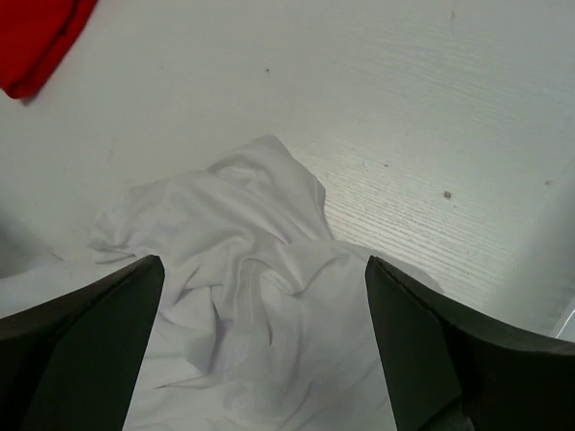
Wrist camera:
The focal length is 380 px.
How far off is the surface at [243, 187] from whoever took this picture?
I'd say 362 mm.
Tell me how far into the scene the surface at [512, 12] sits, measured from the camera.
Close to 324 mm.
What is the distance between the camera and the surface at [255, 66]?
The surface at [255, 66] sits about 382 mm away.
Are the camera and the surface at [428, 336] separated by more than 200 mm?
Nope.
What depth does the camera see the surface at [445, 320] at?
I'd say 86 mm.
